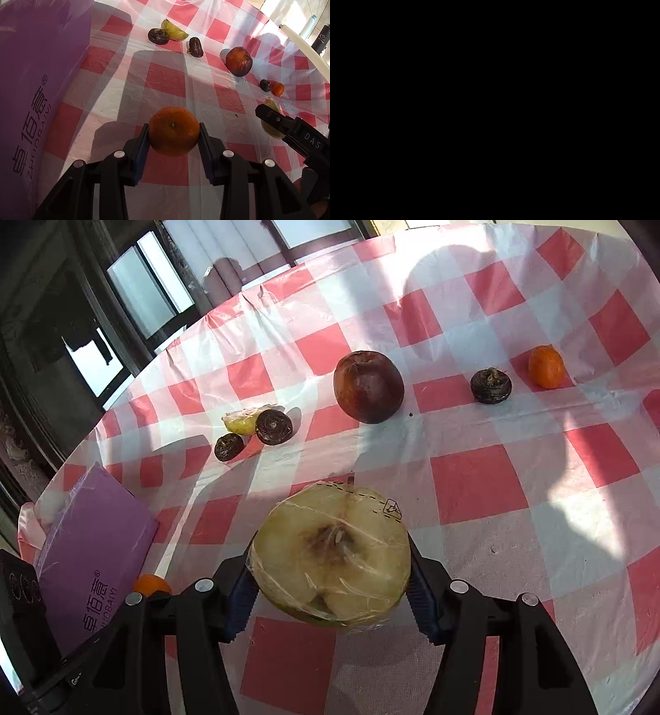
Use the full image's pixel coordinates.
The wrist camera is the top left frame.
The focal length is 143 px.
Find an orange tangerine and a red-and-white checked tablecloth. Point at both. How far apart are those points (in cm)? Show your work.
Orange tangerine: at (173, 131), depth ≈ 9.5 cm
Red-and-white checked tablecloth: at (166, 83), depth ≈ 19.3 cm
Difference in the image plane ≈ 4.0 cm
Depth difference = 19.3 - 9.5 = 9.8 cm
Distance = √(difference in the image plane² + depth difference²) = √(4.0² + 9.8²) = 10.6 cm
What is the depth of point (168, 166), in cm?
11.8
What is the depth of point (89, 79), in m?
0.147
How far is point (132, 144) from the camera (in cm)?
8.6
